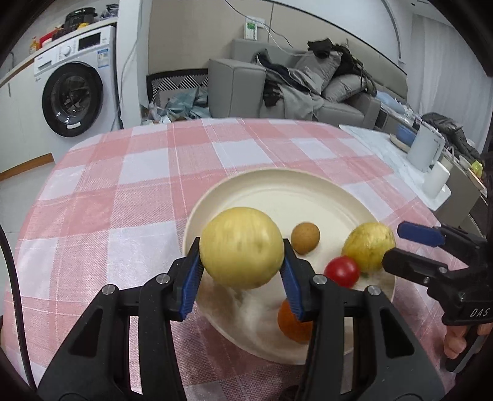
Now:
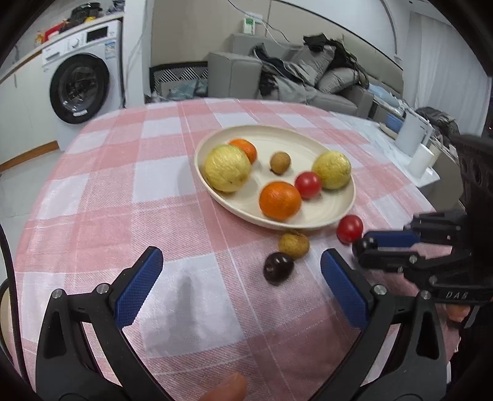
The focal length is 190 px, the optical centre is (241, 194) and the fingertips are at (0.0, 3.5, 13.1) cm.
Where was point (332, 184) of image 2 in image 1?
[369, 268]
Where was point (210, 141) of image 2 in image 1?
[210, 198]
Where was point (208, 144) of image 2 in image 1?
[206, 203]
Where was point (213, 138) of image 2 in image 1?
[214, 192]
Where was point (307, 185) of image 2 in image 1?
[342, 277]
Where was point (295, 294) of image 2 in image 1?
out of view
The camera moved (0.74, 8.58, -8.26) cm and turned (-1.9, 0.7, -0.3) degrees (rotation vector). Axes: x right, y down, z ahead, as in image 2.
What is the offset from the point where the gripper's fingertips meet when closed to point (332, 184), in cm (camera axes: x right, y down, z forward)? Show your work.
In image 1: (369, 268)
Lens distortion: too large to triangulate
Depth ~ 24.6 cm
Right of the camera ~ 12.7 cm
Down from the camera ~ -1.3 cm
From the fingertips = (right, down, depth) - fingertips = (12.7, -1.3, 24.6) - (0.0, 3.5, 13.1) = (12.7, -4.8, 11.5) cm
Between the fingers? no
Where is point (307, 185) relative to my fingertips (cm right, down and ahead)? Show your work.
In image 1: (342, 277)
Lens distortion: too large to triangulate
Depth ~ 23.3 cm
Right of the camera ~ 8.3 cm
Down from the camera ~ -1.1 cm
From the fingertips = (right, down, depth) - fingertips = (8.3, -1.1, 23.3) - (0.0, 3.5, 13.1) = (8.3, -4.6, 10.2) cm
Between the fingers? no
